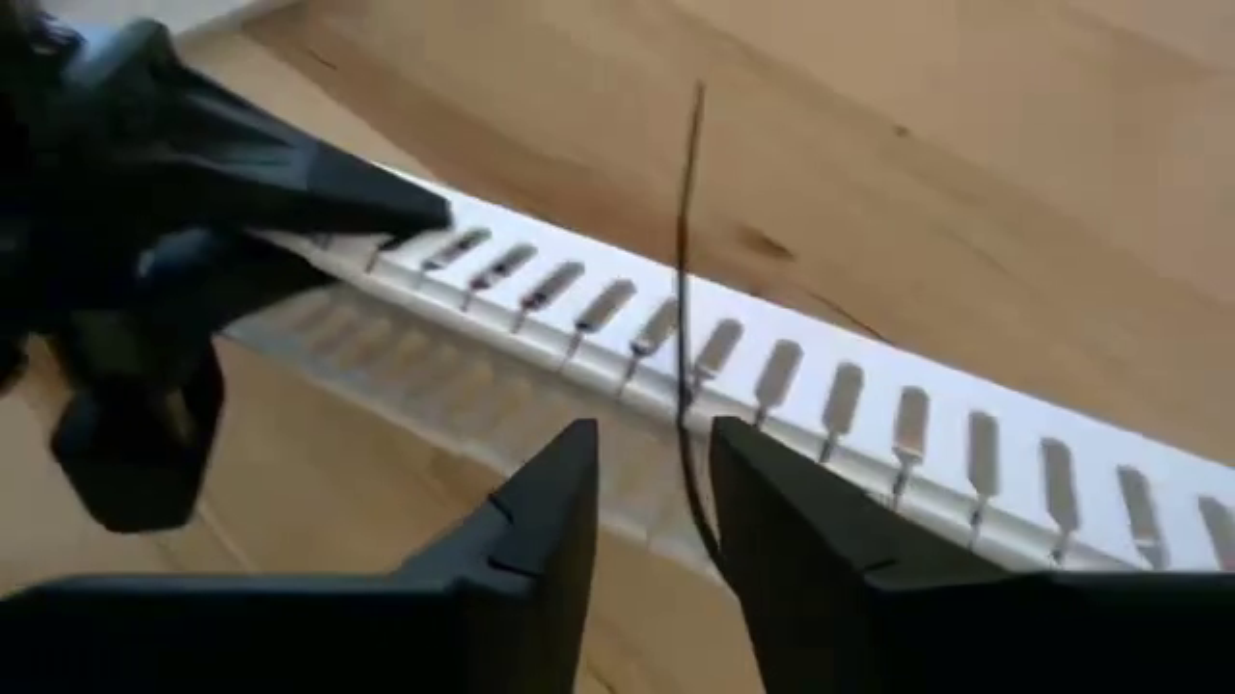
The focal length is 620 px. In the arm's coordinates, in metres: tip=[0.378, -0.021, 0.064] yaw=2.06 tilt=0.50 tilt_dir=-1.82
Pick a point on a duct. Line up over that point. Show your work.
Duct: pixel (811, 403)
Spot straight below the gripper: (758, 395)
Error right in the picture ≈ 0.020 m
Error up in the picture ≈ 0.004 m
Picture right, in the arm's axes = (cos(yaw), sin(yaw)) = (cos(2.06), sin(2.06)) = (-0.470, 0.883)
Picture up, in the arm's axes = (-sin(yaw), cos(yaw)) = (-0.883, -0.470)
Move = error right × picture right + error up × picture up = 0.020 × (-0.470, 0.883) + 0.004 × (-0.883, -0.470) = (-0.013, 0.016) m
Target = tip + move = (0.378, -0.021) + (-0.013, 0.016) = (0.365, -0.005) m
Length of the move = √((-0.013)² + 0.016²) = 0.021 m
Already lined up (within 0.02 m)? 0.021 ≥ 0.02, so no
